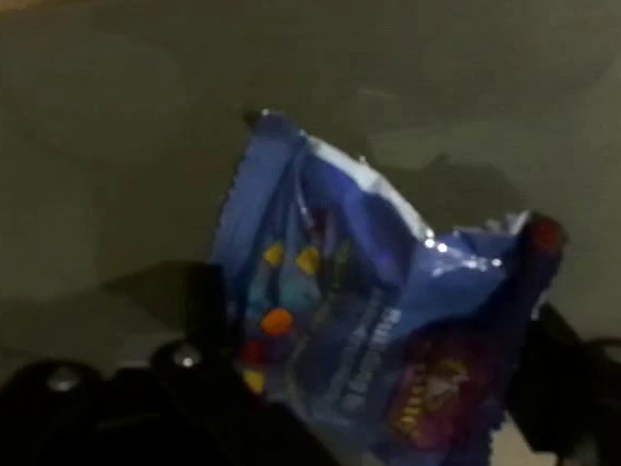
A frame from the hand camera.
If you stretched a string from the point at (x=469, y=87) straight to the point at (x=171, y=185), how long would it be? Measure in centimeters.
6.0 cm
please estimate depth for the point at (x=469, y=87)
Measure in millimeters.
157 mm
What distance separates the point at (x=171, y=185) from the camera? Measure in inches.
6.1 in
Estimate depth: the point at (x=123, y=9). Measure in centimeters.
14.5 cm
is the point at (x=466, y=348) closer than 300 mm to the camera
yes
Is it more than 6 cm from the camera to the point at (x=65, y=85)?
yes
